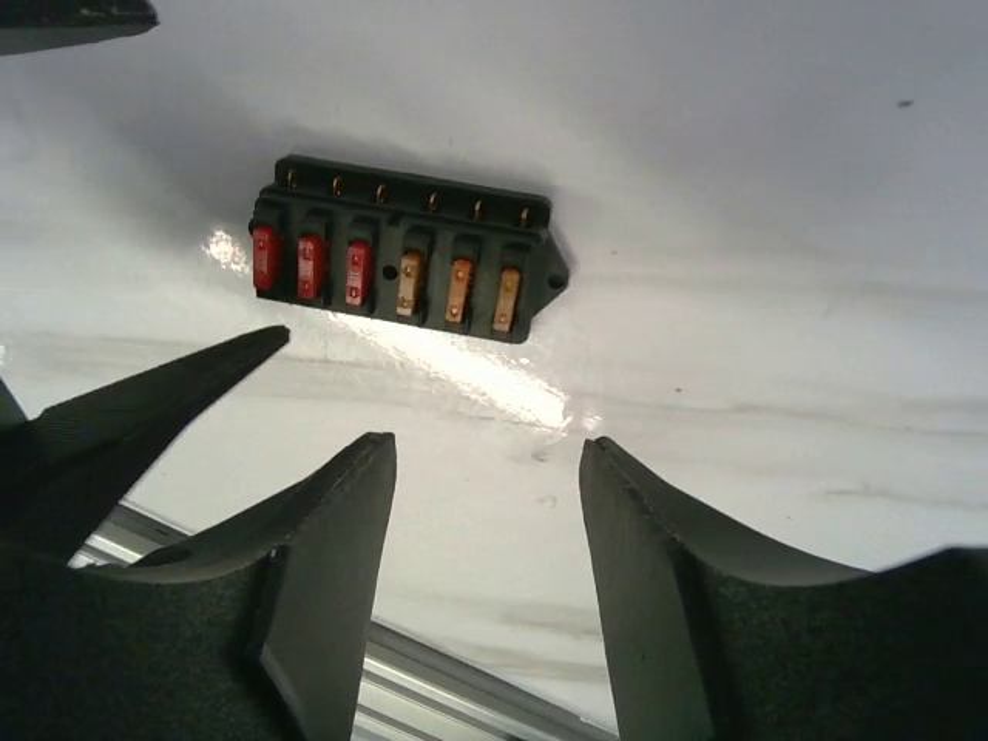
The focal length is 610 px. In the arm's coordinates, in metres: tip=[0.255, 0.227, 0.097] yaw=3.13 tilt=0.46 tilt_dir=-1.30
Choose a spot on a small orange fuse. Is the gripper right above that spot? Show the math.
Small orange fuse: at (460, 277)
Spot straight below the gripper: (508, 347)
Gap right in the picture ≈ -0.013 m
Gap up in the picture ≈ 0.027 m
Picture right, in the arm's axes = (cos(yaw), sin(yaw)) = (cos(3.13), sin(3.13)) = (-1.000, 0.012)
Picture up, in the arm's axes = (-sin(yaw), cos(yaw)) = (-0.012, -1.000)
Move = gap right × picture right + gap up × picture up = -0.013 × (-1.000, 0.012) + 0.027 × (-0.012, -1.000) = (0.013, -0.027) m
Target = tip + move = (0.255, 0.227) + (0.013, -0.027) = (0.268, 0.200) m
Distance to move = √(0.013² + (-0.027)²) = 0.030 m
Lined up (within 0.02 m)? 0.030 ≥ 0.02, so no
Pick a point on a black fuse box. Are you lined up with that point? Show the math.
Black fuse box: at (417, 250)
Spot straight below the gripper: (508, 347)
Gap right in the picture ≈ -0.026 m
Gap up in the picture ≈ 0.035 m
Picture right, in the arm's axes = (cos(yaw), sin(yaw)) = (cos(3.13), sin(3.13)) = (-1.000, 0.012)
Picture up, in the arm's axes = (-sin(yaw), cos(yaw)) = (-0.012, -1.000)
Move = gap right × picture right + gap up × picture up = -0.026 × (-1.000, 0.012) + 0.035 × (-0.012, -1.000) = (0.026, -0.035) m
Target = tip + move = (0.255, 0.227) + (0.026, -0.035) = (0.281, 0.192) m
Distance to move = √(0.026² + (-0.035)²) = 0.044 m
Lined up (within 0.02 m)? 0.044 ≥ 0.02, so no
